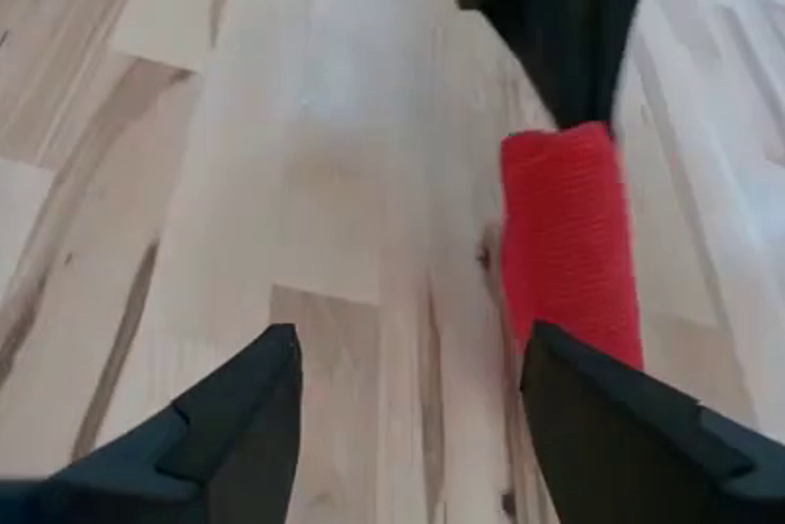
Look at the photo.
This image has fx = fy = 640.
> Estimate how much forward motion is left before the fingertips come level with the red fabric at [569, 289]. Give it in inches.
About 3.7 in, forward only.
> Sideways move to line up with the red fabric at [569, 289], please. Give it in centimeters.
I'd say 5.8 cm to the right.
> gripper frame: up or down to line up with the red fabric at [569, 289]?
It's down in the gripper's frame.
